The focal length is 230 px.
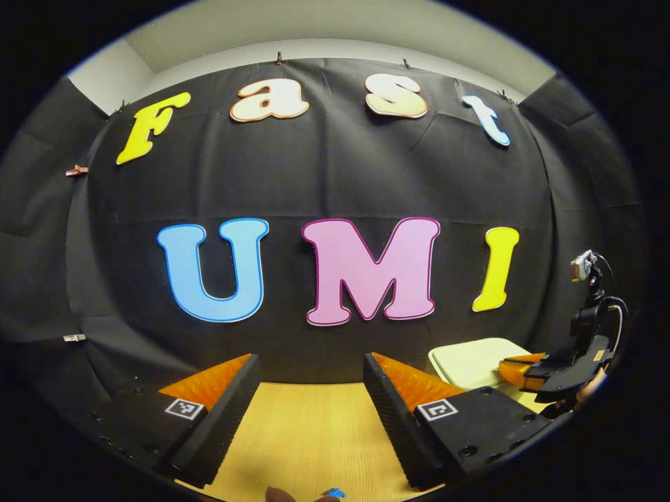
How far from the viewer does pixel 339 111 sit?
0.511m

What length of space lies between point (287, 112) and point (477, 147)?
58.1 centimetres

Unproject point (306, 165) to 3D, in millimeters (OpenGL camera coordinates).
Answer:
(-67, 241, -513)

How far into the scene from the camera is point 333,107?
50.9 centimetres

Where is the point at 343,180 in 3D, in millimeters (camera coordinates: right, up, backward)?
(25, 197, -525)

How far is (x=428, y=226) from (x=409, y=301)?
22.1 cm

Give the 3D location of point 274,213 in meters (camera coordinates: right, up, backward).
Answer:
(-0.143, 0.103, -0.515)

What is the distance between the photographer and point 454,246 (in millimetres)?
525

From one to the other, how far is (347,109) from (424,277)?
561mm

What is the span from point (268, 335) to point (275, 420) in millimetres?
297

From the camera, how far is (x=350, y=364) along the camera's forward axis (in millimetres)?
579

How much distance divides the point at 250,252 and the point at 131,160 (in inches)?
23.37

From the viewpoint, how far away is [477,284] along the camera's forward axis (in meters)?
0.542

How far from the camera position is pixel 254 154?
0.498m

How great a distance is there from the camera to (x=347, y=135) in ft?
1.692

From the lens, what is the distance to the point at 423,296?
21.46 inches

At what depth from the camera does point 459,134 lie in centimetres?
51.1

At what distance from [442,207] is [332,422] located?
0.713 m
